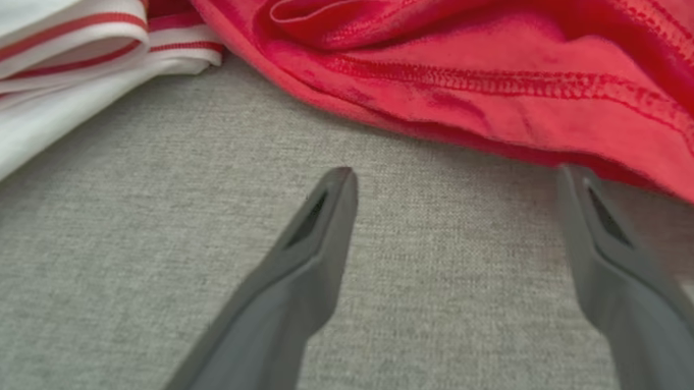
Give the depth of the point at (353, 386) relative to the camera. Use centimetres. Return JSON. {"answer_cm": 12.1}
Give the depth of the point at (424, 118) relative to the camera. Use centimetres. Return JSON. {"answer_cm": 13.6}
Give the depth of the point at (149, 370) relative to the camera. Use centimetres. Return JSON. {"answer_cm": 13.4}
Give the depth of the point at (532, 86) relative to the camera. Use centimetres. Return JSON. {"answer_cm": 10.5}
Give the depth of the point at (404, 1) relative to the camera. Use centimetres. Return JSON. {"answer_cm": 15.4}
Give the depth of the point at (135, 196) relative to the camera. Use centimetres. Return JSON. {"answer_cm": 16.8}
